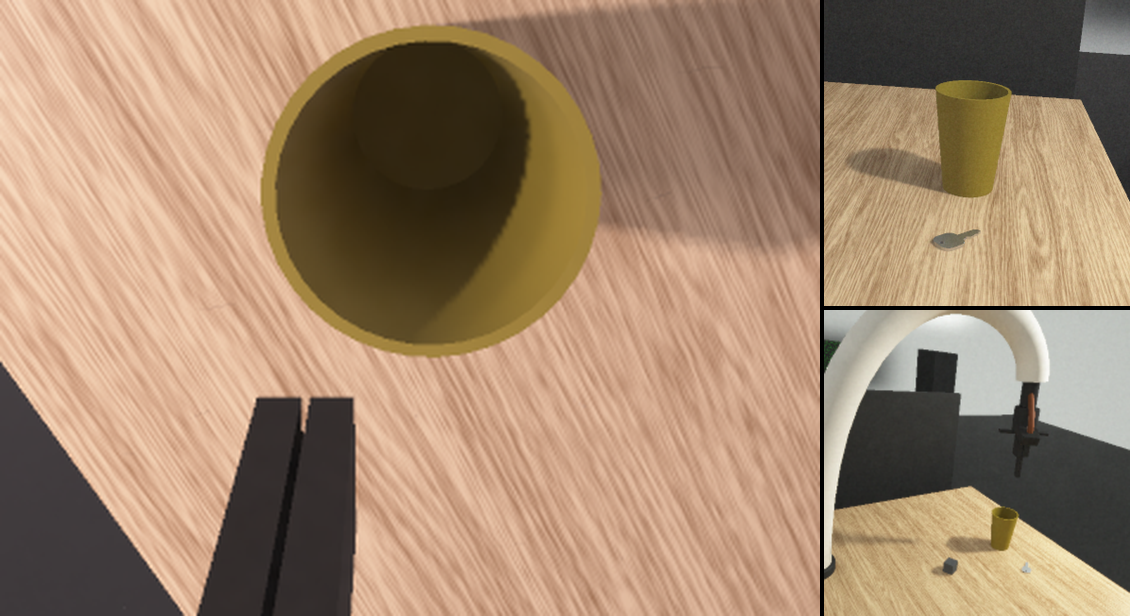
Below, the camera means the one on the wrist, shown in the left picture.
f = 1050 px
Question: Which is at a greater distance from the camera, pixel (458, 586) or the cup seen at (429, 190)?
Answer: Pixel (458, 586)

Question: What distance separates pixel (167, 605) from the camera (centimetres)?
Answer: Approx. 119.4 cm

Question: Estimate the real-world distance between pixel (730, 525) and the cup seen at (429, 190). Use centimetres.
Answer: Approx. 16.0 cm

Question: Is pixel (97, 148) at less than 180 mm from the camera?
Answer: Nope

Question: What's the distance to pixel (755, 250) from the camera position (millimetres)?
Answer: Approx. 326 mm

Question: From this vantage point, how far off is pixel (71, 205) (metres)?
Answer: Approx. 0.322 m

